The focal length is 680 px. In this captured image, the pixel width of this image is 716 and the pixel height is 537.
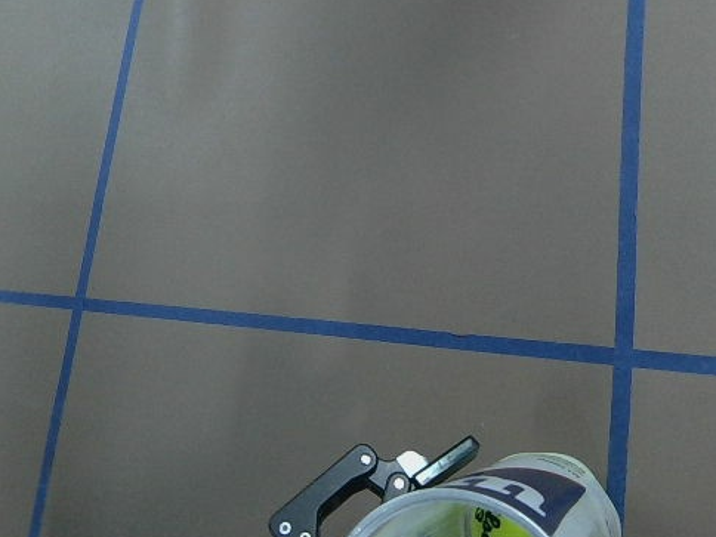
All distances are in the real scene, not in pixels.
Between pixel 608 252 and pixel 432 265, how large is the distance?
107 millimetres

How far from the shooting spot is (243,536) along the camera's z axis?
1.484 feet

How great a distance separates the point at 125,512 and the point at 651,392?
0.362 metres

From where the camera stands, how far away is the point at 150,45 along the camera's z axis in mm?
563

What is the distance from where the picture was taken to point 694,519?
1.159 feet

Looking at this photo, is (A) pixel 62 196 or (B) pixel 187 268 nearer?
(B) pixel 187 268

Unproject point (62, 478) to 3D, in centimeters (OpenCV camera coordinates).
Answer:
(-21.9, 15.6, 51.8)

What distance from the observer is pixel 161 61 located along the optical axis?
554mm

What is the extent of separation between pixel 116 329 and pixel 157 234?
0.078 m

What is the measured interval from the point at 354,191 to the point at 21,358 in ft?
1.009

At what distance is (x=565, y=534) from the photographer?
206mm

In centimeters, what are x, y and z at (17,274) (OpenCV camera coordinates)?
(-28.2, 0.5, 57.3)

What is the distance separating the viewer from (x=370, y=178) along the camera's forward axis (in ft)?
1.516

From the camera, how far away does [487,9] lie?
1.476 ft

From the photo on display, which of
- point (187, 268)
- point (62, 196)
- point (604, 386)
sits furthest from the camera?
point (62, 196)

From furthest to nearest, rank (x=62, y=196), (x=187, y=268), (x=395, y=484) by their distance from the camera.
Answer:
(x=62, y=196)
(x=187, y=268)
(x=395, y=484)

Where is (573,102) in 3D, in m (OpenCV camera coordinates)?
(0.133, -0.103, 0.417)

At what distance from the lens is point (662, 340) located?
374mm

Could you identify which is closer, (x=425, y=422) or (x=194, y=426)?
(x=425, y=422)

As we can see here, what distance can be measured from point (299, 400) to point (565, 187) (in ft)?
0.715

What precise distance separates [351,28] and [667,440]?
34.0cm

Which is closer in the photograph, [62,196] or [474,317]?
[474,317]

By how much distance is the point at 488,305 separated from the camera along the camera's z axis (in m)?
0.415
